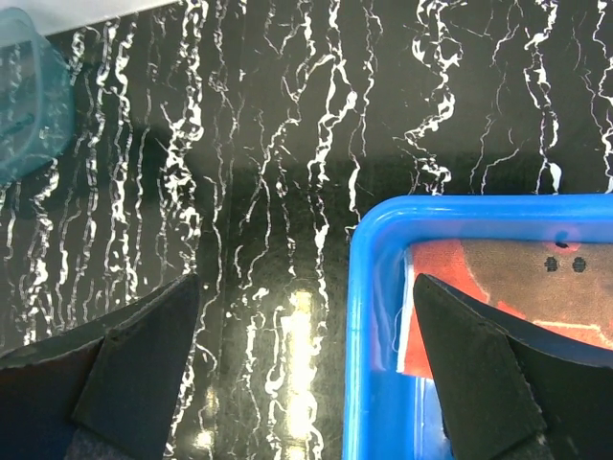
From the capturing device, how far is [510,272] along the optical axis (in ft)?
1.03

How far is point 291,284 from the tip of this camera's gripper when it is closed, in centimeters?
29.7

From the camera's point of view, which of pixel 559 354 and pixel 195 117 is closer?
pixel 559 354

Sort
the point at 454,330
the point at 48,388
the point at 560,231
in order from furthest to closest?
the point at 560,231 → the point at 454,330 → the point at 48,388

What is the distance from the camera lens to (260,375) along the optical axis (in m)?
0.45

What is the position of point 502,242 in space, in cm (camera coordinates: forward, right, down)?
(31.7, 16.3, 0.7)

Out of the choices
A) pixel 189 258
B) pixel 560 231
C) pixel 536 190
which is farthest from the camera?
pixel 189 258

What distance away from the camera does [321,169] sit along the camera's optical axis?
0.44 meters

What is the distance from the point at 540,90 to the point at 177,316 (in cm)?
39.9

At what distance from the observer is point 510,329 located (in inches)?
3.51

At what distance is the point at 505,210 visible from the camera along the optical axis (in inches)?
9.94

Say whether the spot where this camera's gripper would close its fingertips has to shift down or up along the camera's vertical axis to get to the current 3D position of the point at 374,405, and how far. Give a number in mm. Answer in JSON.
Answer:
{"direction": "down", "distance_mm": 114}

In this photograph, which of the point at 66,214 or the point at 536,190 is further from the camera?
the point at 66,214

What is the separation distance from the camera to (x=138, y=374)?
0.10 metres

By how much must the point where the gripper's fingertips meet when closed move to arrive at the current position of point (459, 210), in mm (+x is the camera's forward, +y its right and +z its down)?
(114, 106, -36)

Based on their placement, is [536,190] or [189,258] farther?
[189,258]

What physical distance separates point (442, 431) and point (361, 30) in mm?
441

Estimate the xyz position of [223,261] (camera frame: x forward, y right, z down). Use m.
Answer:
(0.479, -0.111, 0.034)

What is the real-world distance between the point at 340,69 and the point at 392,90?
7.0 centimetres

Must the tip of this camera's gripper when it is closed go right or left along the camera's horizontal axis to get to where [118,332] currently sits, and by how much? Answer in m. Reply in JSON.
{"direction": "left", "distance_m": 0.044}

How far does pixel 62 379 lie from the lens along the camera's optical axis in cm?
6.7

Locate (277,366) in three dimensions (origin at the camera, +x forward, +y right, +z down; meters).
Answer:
(0.440, -0.039, 0.156)

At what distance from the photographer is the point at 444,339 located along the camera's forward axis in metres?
0.12

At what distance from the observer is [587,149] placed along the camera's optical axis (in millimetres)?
346

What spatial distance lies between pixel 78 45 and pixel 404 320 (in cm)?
67.6

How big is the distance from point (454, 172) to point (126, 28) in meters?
0.54

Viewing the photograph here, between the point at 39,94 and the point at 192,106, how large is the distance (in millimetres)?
239
